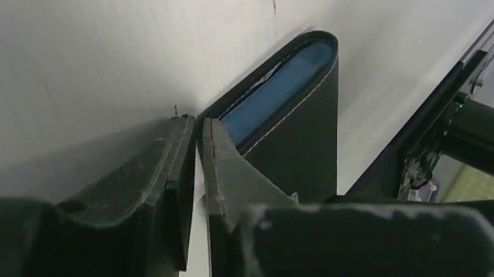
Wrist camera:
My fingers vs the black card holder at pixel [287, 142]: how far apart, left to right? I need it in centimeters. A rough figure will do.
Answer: 4 cm right
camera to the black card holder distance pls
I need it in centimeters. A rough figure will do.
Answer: ~17 cm
